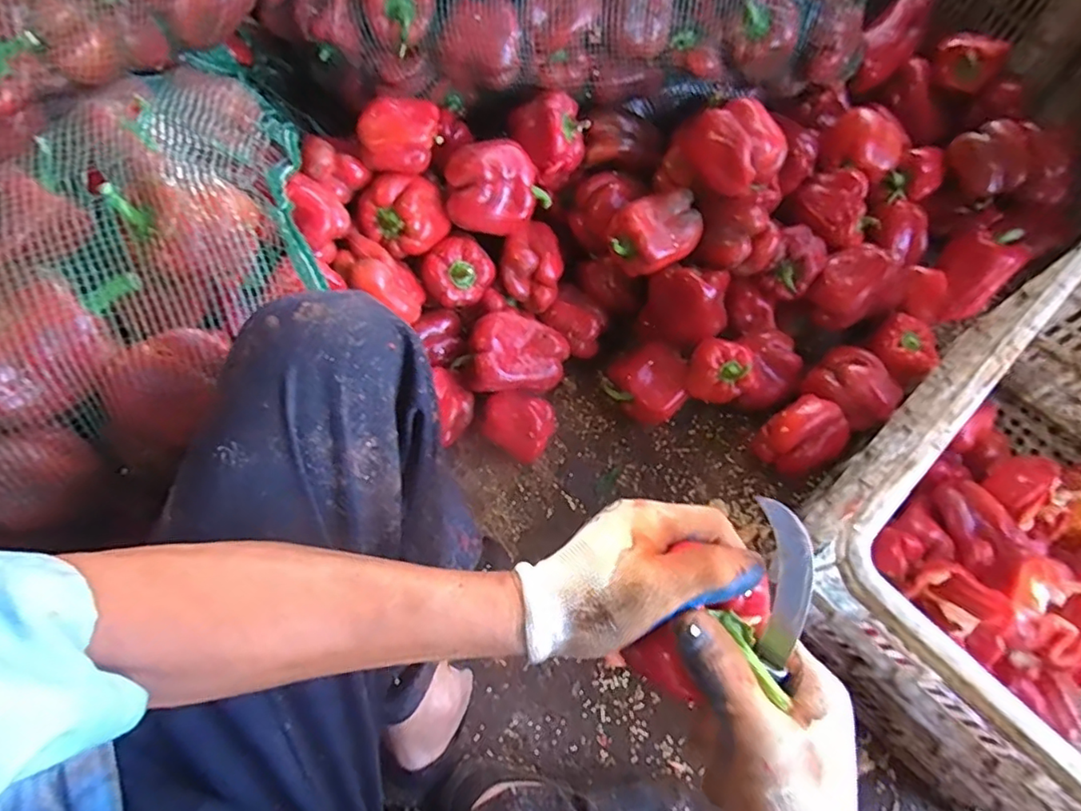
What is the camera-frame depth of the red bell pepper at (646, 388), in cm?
77.6
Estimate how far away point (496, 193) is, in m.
0.683
